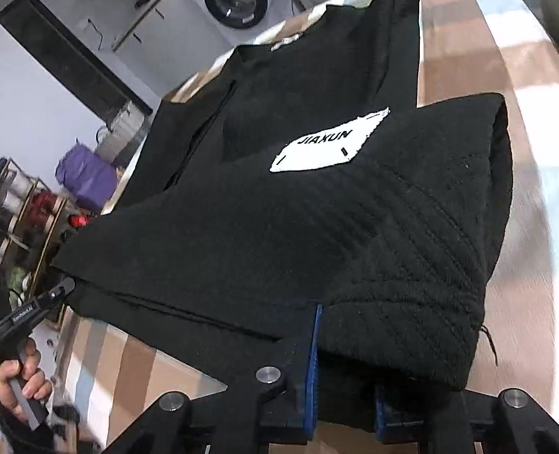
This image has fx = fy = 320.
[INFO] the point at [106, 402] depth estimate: 25.2 centimetres
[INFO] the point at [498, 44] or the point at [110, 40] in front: The point at [498, 44]
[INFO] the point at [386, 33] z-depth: 25.6 centimetres
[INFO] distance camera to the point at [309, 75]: 29.9 centimetres
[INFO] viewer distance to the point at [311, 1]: 164.9 centimetres
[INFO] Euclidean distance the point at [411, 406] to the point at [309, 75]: 30.8 centimetres
